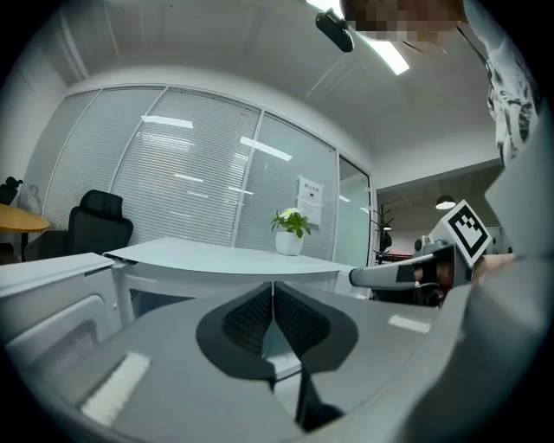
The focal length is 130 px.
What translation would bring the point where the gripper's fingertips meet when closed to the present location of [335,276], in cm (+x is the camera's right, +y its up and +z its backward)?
(11.3, -6.0, -12.1)

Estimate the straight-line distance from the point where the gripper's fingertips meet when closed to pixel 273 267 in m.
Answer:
0.09

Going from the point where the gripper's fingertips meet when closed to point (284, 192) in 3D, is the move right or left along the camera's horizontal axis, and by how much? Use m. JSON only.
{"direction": "right", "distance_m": 0.089}

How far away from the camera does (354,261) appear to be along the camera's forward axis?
5.578ft

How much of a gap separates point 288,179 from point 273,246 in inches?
25.89

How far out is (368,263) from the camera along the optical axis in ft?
5.93

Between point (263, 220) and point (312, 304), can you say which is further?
point (263, 220)

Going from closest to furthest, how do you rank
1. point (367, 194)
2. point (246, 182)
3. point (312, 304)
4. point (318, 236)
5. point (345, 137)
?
point (312, 304), point (246, 182), point (318, 236), point (345, 137), point (367, 194)

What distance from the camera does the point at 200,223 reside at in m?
0.89

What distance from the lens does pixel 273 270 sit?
180 millimetres

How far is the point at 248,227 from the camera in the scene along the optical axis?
1.04 metres

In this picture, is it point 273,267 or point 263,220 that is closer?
point 273,267

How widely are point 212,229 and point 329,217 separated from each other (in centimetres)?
122.4

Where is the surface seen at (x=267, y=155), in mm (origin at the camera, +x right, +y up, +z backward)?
(-67, 608, -1170)

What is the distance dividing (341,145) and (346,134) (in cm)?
39.1

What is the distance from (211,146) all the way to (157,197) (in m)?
0.59

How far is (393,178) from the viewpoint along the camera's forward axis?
1754 millimetres

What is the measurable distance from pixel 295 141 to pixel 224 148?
31.27 inches

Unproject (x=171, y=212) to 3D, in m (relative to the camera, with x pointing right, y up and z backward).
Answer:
(-0.740, 0.048, -0.806)

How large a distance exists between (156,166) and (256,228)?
0.96 m

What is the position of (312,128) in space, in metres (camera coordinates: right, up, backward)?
(0.513, 1.198, -1.484)

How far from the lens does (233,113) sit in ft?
3.47

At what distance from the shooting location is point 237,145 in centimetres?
105.3

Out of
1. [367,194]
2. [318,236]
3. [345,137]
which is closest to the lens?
[318,236]

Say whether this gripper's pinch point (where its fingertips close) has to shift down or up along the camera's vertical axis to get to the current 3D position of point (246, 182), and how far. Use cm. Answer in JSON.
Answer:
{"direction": "up", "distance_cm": 35.5}

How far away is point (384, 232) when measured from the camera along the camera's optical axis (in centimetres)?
167.7

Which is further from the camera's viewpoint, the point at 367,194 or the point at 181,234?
the point at 367,194
